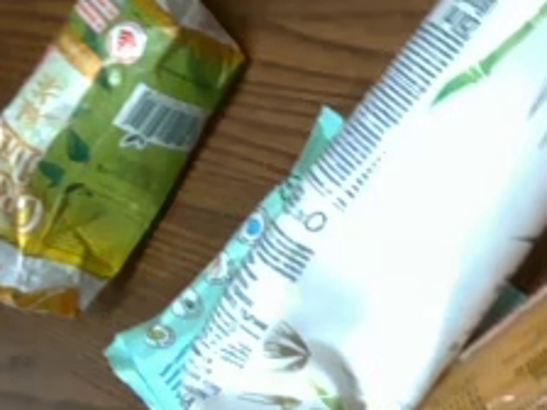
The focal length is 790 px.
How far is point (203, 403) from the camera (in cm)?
21.6
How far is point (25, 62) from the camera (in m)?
0.382
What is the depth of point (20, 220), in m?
0.296
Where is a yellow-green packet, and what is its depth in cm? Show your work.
Pixel: (94, 137)
Opposite edges: (18, 97), (173, 185)
Size in the image = sqrt((173 - 18)^2 + (185 - 97)^2) = 178 px
True size: about 6.5 cm
Depth = focal length * true size / size in the image = 790 * 6.5 / 178 = 28.8 cm
